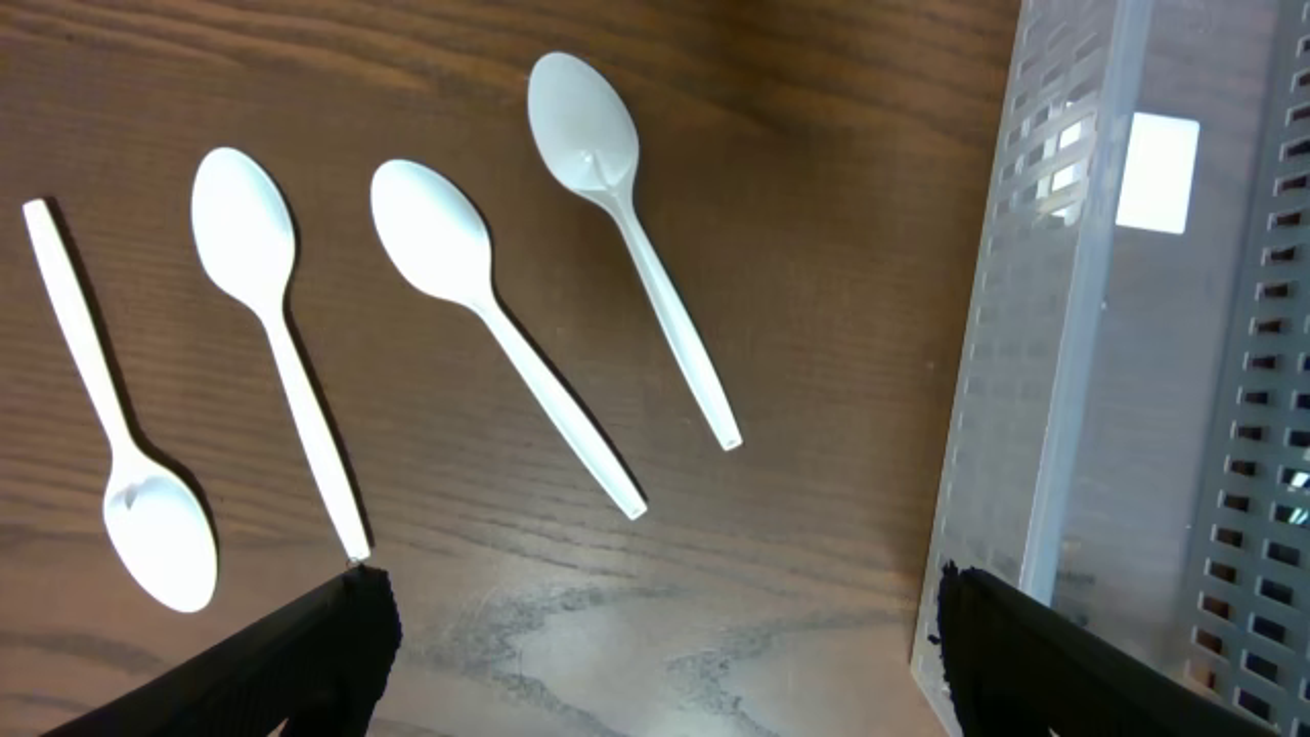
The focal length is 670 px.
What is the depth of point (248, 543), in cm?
25.9
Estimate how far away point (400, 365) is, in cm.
25.9
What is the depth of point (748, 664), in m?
0.264
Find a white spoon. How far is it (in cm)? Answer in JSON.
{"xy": [430, 224], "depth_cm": 25.6}
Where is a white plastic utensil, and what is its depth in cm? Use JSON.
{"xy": [242, 228], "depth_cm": 25.5}
